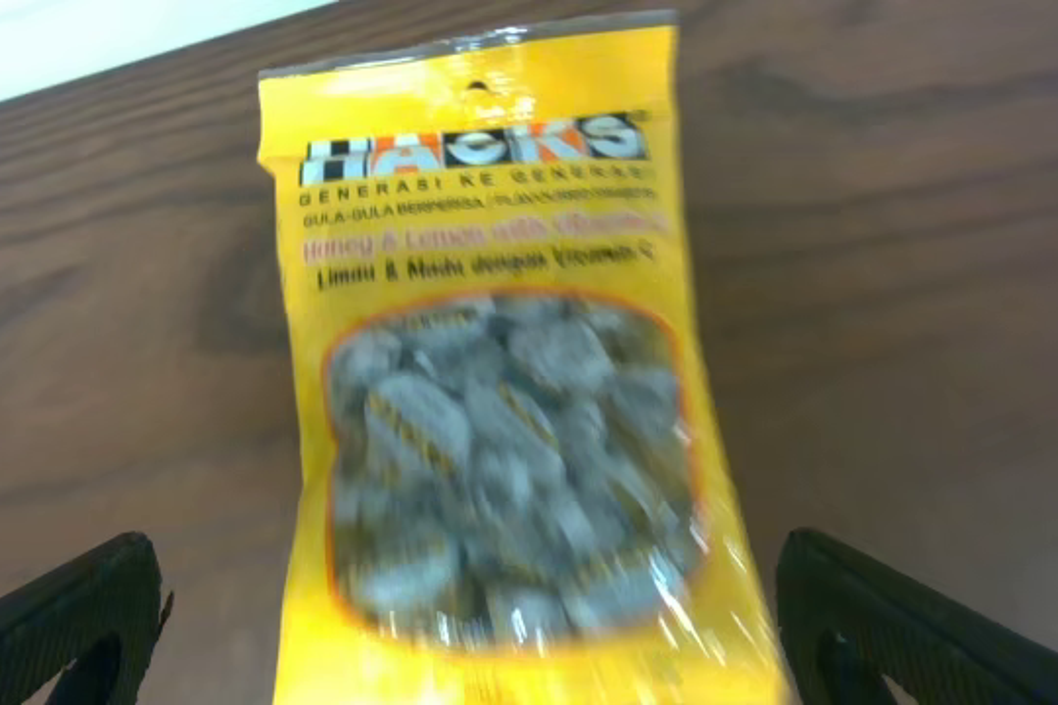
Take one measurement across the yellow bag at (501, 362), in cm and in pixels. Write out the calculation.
Actual size ≈ 9.2 cm
Edge pixels: (295, 369), (698, 357)
Apparent size = √((698 - 295)² + (369 - 357)²) = 403 px
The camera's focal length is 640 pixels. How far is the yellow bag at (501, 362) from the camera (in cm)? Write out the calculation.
Distance = focal length · actual size / apparent size = 640 · 9.2 / 403 = 14.6 cm
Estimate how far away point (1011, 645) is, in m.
0.060
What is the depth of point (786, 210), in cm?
18.1
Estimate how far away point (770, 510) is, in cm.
16.0
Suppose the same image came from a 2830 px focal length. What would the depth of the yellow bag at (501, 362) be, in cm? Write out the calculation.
Distance = focal length · actual size / apparent size = 2830 · 9.2 / 403 = 64.6 cm
